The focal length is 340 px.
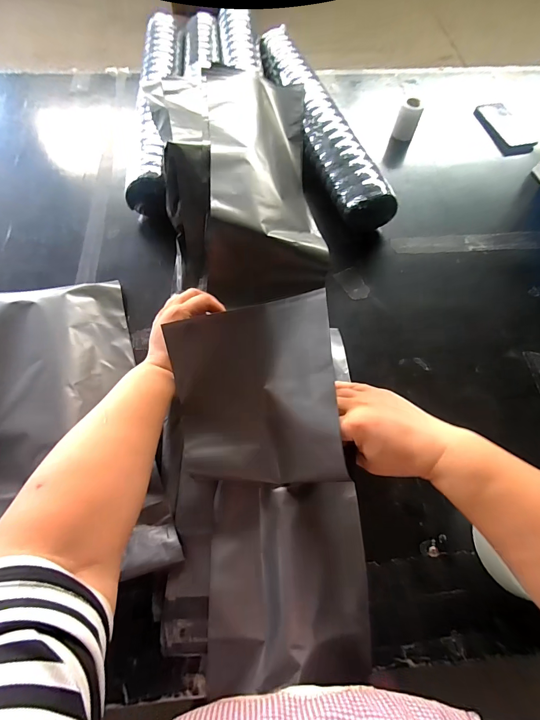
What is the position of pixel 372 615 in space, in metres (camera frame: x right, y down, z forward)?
(0.120, 0.298, 0.398)

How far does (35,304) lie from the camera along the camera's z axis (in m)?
0.488

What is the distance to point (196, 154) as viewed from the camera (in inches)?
22.05

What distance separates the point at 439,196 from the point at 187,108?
21.12 inches

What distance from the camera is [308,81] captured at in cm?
76.2

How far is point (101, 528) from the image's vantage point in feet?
0.906

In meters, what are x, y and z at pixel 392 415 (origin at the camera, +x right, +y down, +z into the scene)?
(0.123, 0.055, 0.341)

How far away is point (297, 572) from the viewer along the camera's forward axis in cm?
37.0

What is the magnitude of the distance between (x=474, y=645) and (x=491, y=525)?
0.209m

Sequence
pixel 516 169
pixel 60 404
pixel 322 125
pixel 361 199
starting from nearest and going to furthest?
pixel 60 404 < pixel 361 199 < pixel 322 125 < pixel 516 169

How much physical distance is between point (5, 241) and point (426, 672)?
35.00 inches

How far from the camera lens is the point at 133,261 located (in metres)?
0.598

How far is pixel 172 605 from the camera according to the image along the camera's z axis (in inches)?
15.13

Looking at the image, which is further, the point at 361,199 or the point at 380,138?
the point at 380,138

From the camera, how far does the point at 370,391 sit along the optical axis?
14.85 inches

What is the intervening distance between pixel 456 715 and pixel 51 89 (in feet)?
4.109

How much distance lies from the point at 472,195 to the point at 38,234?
34.97 inches

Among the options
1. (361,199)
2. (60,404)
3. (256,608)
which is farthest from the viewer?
(361,199)

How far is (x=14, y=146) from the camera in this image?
71.2 centimetres

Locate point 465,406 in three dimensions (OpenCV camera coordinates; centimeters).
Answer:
(30.2, 7.2, 52.6)

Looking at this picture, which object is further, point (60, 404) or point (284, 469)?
point (60, 404)

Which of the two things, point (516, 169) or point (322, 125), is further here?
point (516, 169)

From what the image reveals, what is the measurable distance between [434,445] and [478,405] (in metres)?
0.273
